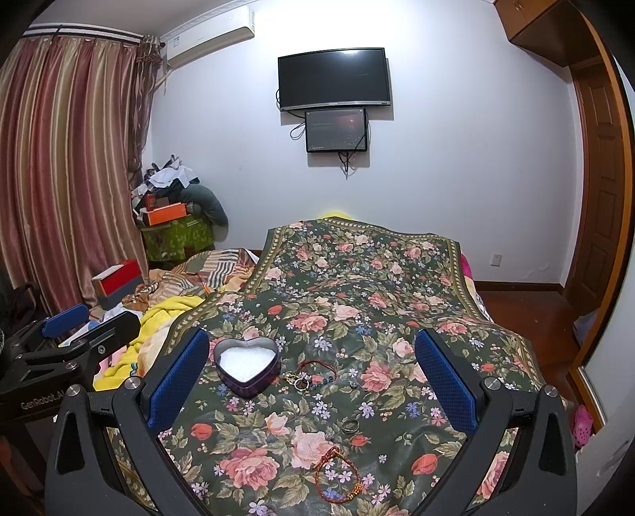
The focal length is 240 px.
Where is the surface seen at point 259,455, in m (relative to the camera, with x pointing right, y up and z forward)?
(-0.057, -0.219, 0.212)

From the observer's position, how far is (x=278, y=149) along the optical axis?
1592 mm

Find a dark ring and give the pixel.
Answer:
(350, 426)

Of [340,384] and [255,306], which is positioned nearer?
[340,384]

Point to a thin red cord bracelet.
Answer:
(318, 365)

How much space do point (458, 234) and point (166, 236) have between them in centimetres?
206.6

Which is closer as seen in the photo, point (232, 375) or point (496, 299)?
point (232, 375)

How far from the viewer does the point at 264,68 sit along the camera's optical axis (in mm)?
1365

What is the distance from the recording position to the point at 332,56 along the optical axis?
3.896 feet

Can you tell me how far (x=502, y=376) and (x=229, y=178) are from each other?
1.935m

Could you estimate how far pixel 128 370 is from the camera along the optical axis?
0.407 m

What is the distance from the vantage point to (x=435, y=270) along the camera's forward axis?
794 millimetres

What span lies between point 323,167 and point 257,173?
49.1 centimetres

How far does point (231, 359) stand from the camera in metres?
0.338

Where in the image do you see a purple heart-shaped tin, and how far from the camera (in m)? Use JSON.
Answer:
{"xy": [247, 367], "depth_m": 0.319}

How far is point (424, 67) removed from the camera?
3.646ft

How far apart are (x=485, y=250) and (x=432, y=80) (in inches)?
49.63

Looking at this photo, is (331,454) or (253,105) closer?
(331,454)

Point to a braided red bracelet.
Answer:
(337, 476)

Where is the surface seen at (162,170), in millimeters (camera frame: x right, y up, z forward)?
(-1106, 696, 1521)

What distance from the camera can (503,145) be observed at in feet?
3.785
